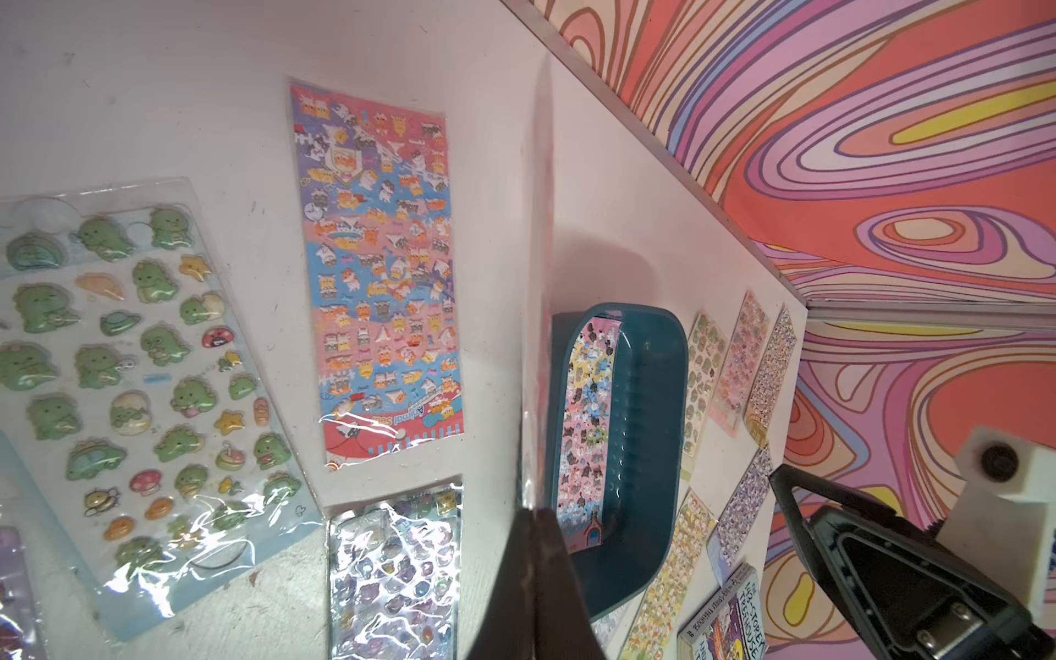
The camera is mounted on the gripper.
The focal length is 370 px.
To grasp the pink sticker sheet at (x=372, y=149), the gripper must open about 9 cm.
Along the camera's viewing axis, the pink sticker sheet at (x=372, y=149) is 24 cm out.
